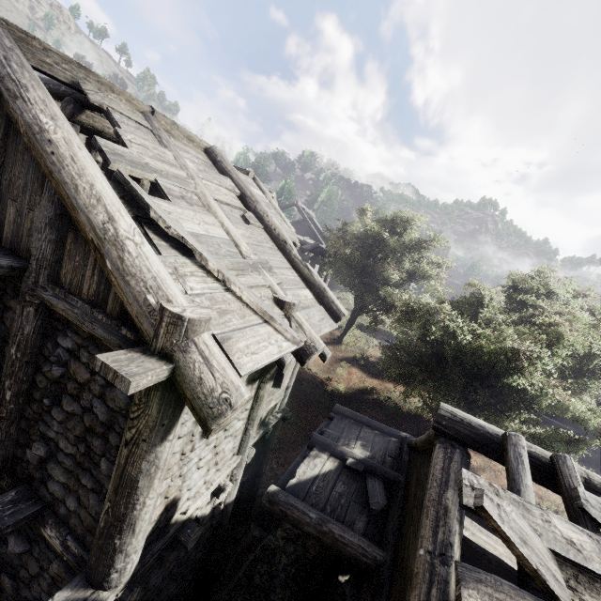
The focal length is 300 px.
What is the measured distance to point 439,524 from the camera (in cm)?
352

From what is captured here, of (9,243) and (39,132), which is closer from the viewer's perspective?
(39,132)

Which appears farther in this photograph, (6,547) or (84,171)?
(6,547)

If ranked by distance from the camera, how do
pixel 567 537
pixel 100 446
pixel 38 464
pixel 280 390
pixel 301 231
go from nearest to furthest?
pixel 567 537
pixel 100 446
pixel 38 464
pixel 280 390
pixel 301 231

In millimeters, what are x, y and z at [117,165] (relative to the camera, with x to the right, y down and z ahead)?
(-2795, -2062, 4598)

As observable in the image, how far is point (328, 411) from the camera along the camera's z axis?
14.4 m

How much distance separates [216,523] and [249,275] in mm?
5052

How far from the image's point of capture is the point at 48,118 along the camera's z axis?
12.7ft

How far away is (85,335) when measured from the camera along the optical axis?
3.78 metres

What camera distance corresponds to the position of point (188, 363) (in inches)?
119

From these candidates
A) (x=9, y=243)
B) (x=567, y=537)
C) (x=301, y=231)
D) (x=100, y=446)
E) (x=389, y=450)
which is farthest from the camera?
(x=301, y=231)

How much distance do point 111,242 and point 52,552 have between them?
168 inches

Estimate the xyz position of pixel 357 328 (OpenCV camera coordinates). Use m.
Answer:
(4.42, 2.15, 23.36)

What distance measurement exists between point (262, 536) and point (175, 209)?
247 inches

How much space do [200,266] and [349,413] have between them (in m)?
7.39

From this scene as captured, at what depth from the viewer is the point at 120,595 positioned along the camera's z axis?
3.53 m

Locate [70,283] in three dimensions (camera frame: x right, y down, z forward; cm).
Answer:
(-297, -22, 388)

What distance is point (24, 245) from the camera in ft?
13.9

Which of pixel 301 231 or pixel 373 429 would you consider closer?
pixel 373 429

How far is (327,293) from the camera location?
7.41 m

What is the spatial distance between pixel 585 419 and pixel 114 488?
1080 centimetres

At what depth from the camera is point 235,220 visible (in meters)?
6.84

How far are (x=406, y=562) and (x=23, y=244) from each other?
6.97m
